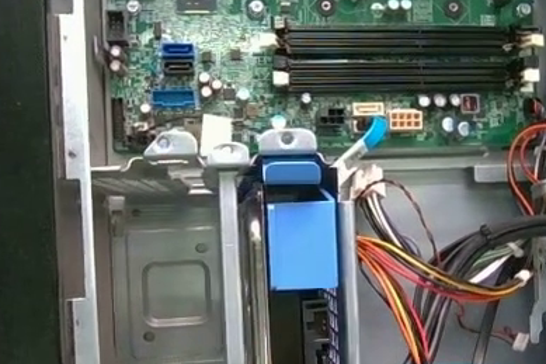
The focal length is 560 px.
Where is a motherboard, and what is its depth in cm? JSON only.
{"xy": [323, 2], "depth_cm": 31.4}
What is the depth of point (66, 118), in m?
0.150
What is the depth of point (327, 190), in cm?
17.7
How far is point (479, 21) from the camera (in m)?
0.327
